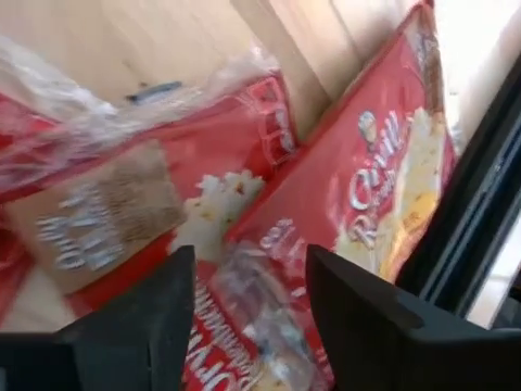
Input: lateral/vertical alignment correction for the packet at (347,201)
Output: 0.040 metres right and 0.005 metres up
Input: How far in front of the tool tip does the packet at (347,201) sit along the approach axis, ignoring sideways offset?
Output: 0.034 metres
